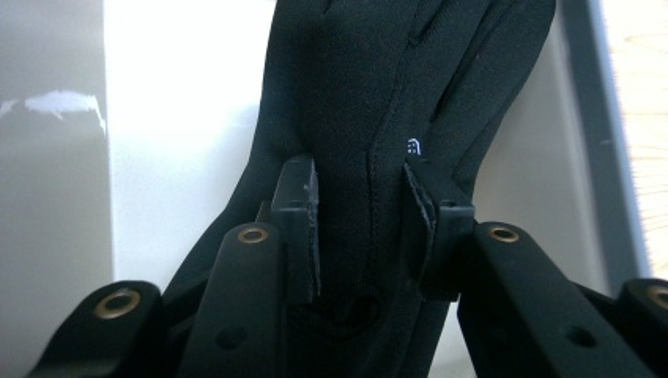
what is distance between the surface at (567, 224) and the black glove seen at (378, 118)
No need to be exact.
approx. 3 in
Estimate the camera's range to the surface at (137, 18). No need to be exact.
approx. 6 in
Using depth, how far is the surface at (68, 202) from the surface at (471, 336)? No need to be exact.
approx. 7 in
What is the Euclidean distance between the surface at (597, 185) and the surface at (2, 125)? No need to be exact.
approx. 9 in
Report the depth value at the black glove seen at (378, 118). No need to be exact.
approx. 4 in
Is the surface at (567, 224) more distant from the camera than 7 in? True or false?
false
Depth-wise, the surface at (585, 59) or the surface at (68, 202): which comes first?
the surface at (585, 59)
Quick one: depth of the surface at (597, 185)? No need to be exact.
approx. 5 in
